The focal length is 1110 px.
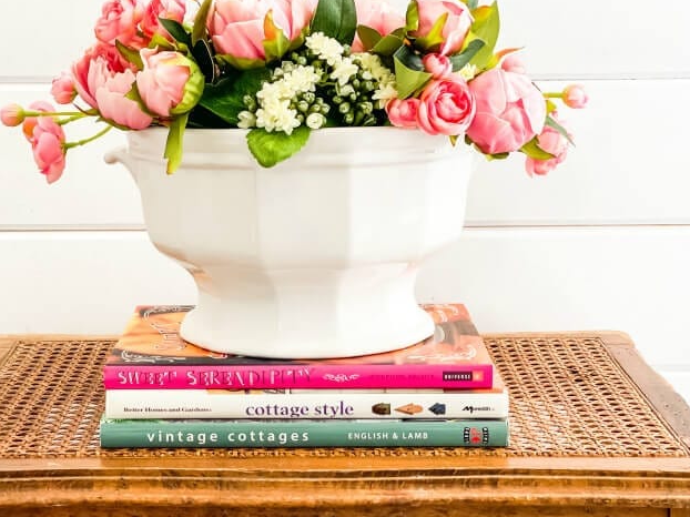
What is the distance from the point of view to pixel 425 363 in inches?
33.9

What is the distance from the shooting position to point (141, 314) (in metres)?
1.01

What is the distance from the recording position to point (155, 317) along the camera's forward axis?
3.28 ft

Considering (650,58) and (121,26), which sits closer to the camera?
(121,26)

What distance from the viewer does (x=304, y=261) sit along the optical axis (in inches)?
33.3

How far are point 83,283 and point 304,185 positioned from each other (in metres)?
0.51

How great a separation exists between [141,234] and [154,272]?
46mm

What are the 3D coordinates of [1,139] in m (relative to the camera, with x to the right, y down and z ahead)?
(-0.38, -0.13, 1.21)

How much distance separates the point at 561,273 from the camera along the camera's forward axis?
1273mm

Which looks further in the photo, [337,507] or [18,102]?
[18,102]

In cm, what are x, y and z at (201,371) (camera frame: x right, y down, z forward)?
(-11, 9, 85)

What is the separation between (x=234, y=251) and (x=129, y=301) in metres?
0.44

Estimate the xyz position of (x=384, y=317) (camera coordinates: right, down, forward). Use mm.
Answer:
(32, 48, 904)

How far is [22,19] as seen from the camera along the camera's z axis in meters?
1.18

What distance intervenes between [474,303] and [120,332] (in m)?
0.40

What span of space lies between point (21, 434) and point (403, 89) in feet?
1.31

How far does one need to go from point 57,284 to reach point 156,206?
0.41 metres

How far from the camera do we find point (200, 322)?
920mm

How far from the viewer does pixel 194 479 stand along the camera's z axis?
80 cm

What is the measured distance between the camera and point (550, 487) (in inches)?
31.6
